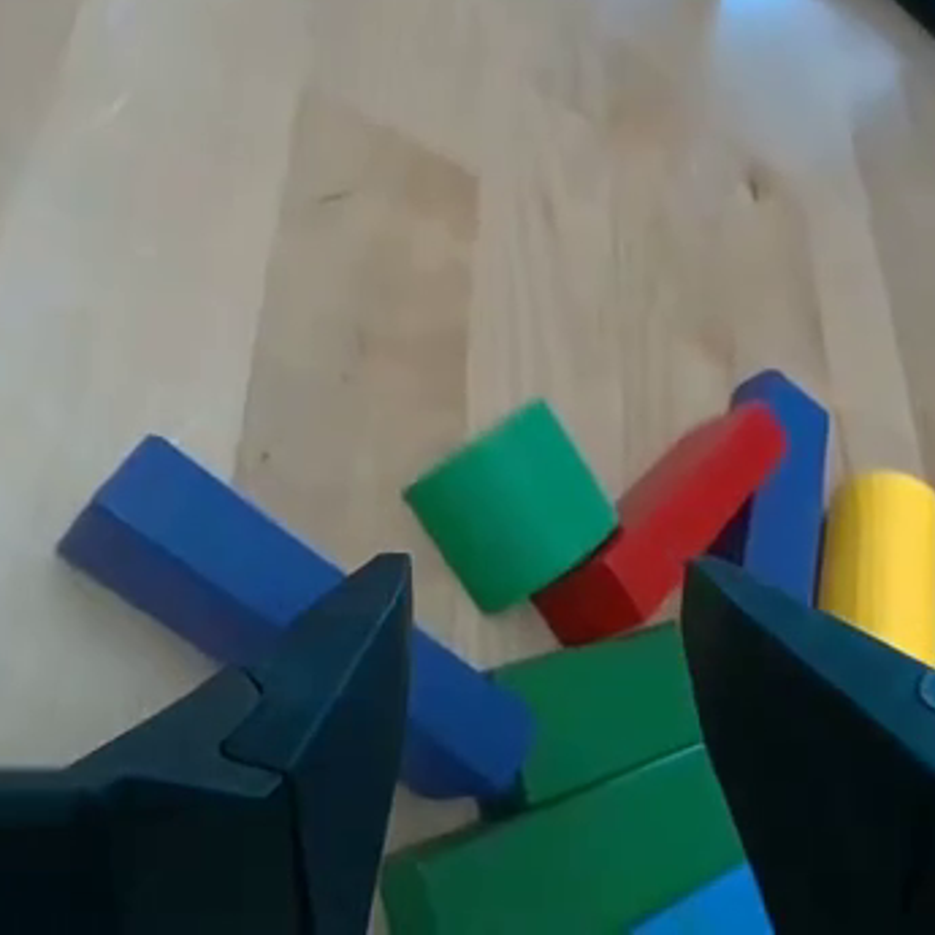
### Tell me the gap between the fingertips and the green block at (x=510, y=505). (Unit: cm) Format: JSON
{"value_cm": 5.8}

